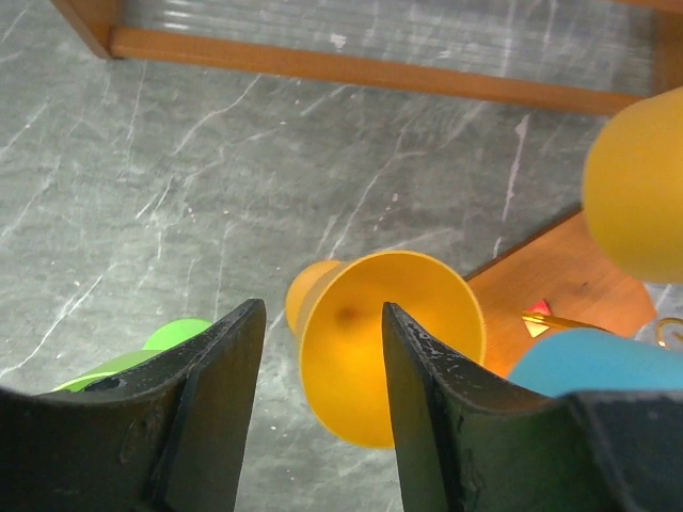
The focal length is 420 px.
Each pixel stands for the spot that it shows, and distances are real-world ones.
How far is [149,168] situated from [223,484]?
0.885 feet

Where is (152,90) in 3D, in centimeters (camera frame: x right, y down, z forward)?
(-14.3, -12.8, 31.4)

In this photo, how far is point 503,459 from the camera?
52mm

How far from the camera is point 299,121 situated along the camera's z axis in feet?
1.098

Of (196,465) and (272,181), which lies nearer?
(196,465)

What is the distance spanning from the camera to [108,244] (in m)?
0.308

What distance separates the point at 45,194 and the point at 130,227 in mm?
63

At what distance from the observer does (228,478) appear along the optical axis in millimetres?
110

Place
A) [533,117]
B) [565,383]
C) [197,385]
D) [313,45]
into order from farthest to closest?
1. [533,117]
2. [313,45]
3. [565,383]
4. [197,385]

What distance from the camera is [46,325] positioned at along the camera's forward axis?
301 millimetres

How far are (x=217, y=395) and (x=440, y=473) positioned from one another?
0.169ft

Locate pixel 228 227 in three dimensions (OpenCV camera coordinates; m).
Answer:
(-0.087, -0.024, 0.324)

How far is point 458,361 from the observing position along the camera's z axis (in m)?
0.098

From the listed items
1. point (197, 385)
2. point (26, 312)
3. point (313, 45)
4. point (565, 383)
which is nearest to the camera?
point (197, 385)

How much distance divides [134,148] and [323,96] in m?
0.152

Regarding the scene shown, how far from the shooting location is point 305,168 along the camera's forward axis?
1.101 feet

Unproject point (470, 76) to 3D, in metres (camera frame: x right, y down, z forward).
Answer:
(0.108, -0.152, 0.345)

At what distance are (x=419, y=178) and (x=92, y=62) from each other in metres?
0.267

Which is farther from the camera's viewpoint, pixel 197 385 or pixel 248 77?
pixel 248 77

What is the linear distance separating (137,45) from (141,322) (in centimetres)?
20.0

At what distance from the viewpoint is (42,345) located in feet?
0.984

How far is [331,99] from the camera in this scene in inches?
13.37

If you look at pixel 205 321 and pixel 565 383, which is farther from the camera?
pixel 205 321
